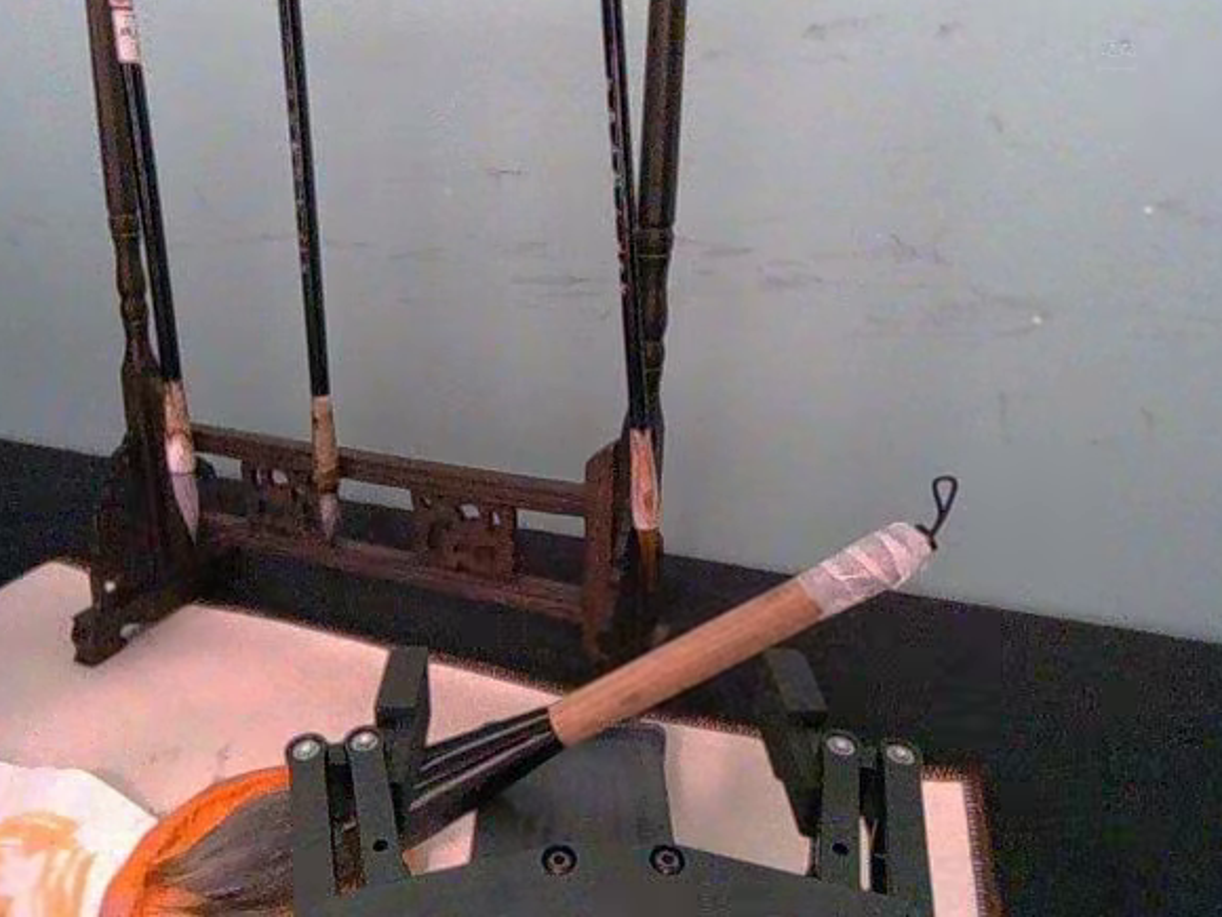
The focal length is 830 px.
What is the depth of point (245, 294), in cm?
57.3
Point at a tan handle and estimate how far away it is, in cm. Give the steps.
Pixel: (892, 553)
Endpoints: (552, 726), (927, 538)
Size in the image = √((927 - 552)² + (726 - 538)²) = 419 px
Real size ≈ 11.6 cm
Distance from the camera = focal length × real size / size in the image = 830 × 11.6 / 419 = 23.0 cm
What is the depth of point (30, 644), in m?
0.418
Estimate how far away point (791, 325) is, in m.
0.444
